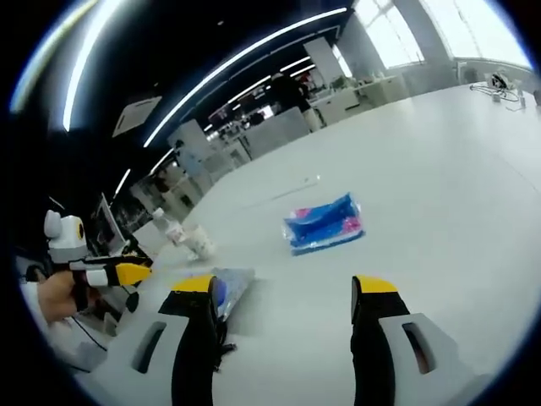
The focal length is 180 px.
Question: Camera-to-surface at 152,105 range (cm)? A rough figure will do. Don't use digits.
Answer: Two hundred forty-five centimetres

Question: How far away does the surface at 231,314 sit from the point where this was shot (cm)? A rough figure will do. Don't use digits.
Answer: Twenty-four centimetres

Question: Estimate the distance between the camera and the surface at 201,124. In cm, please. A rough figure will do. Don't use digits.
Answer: Four hundred fifty-one centimetres

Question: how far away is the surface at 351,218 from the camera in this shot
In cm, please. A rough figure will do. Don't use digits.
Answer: Twenty-nine centimetres

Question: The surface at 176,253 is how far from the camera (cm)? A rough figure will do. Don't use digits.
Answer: Fifty-six centimetres

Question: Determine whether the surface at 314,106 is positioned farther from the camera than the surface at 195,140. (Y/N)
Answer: N

